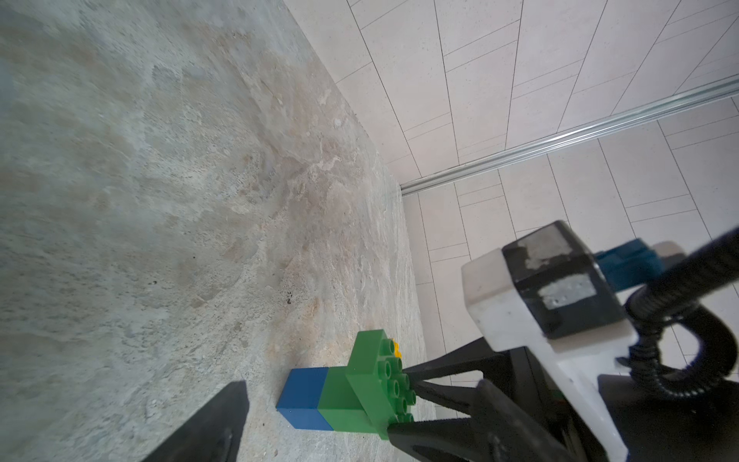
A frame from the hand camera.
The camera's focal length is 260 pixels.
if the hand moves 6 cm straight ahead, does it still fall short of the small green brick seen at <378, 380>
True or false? false
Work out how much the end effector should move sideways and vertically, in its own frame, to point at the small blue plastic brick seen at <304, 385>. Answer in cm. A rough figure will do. 4 left, 9 down
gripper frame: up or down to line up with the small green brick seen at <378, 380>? down
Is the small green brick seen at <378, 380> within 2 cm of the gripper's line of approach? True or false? false
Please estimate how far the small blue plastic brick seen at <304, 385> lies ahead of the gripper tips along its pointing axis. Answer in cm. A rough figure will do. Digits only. 7
